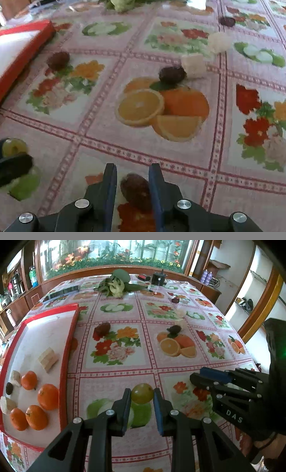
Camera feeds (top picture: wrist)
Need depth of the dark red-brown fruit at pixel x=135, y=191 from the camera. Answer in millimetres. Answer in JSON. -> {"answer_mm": 125}
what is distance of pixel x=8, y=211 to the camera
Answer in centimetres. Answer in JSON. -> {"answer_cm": 12.1}
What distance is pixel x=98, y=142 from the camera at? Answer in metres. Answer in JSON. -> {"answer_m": 0.160}
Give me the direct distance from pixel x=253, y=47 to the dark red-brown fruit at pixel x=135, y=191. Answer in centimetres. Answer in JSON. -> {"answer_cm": 25.2}
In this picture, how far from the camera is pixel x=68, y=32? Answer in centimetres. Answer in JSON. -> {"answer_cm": 28.4}
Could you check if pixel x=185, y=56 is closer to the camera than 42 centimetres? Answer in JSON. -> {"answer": true}
